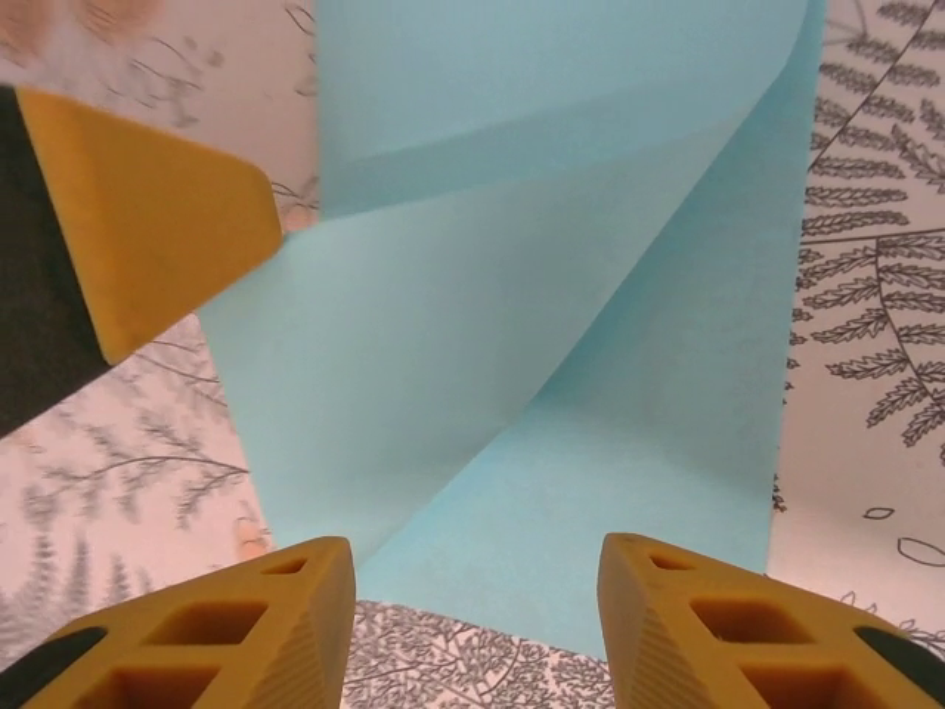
**What's the straight-line gap from fingertip to the light cyan-blue paper at column 499, row 185? Answer in a sentence.**
Right now, the light cyan-blue paper at column 499, row 185 is 72 mm from the gripper tips.

